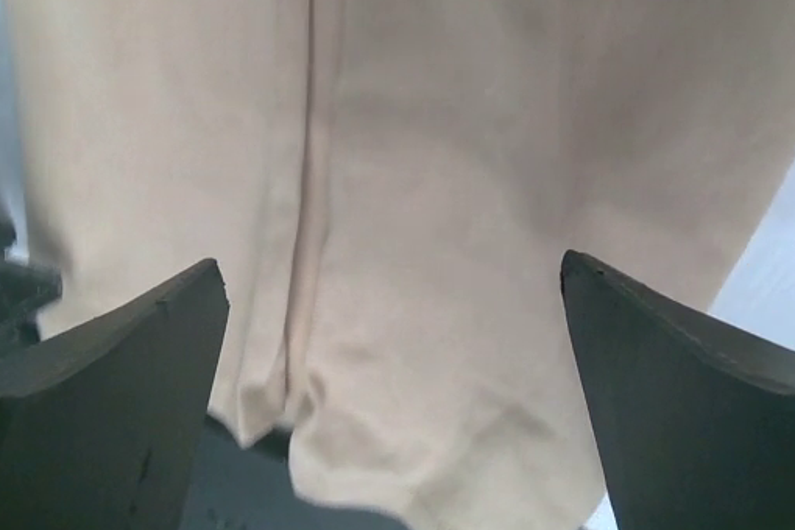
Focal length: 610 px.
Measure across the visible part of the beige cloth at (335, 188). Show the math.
Physical size ≈ 26.0 cm
Opposite edges: (28, 188), (777, 188)
Apparent size = 777 − 28 = 749 px
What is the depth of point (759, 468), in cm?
7.0
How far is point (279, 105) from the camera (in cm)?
19.6
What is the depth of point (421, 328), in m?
0.223
